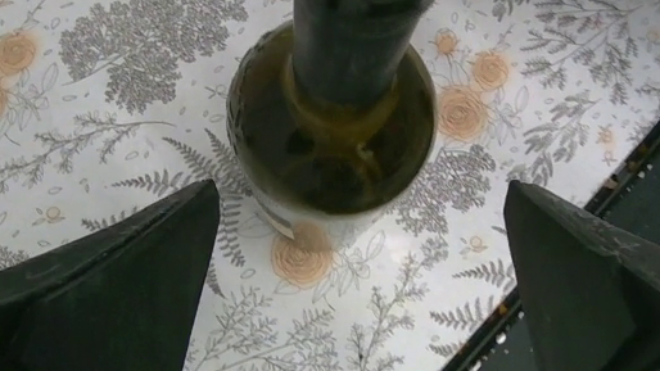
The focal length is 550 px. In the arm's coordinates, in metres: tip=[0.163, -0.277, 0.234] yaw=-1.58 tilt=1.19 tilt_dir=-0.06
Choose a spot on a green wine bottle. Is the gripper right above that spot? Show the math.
Green wine bottle: pixel (331, 95)
Going straight down, the gripper lands at: (346, 216)
Error right in the image ~ -0.009 m
Error up in the image ~ 0.022 m
Image right, in the arm's axes = (cos(yaw), sin(yaw)) = (cos(-1.58), sin(-1.58)) = (-0.009, -1.000)
Image up, in the arm's axes = (-sin(yaw), cos(yaw)) = (1.000, -0.009)
Move = error right * image right + error up * image up = -0.009 * (-0.009, -1.000) + 0.022 * (1.000, -0.009) = (0.022, 0.009) m
Goal = tip + move = (0.163, -0.277) + (0.022, 0.009) = (0.185, -0.268) m
Length of the move = sqrt(0.022**2 + 0.009**2) = 0.024 m
Lined up (within 0.02 m)? 0.024 >= 0.02, so no
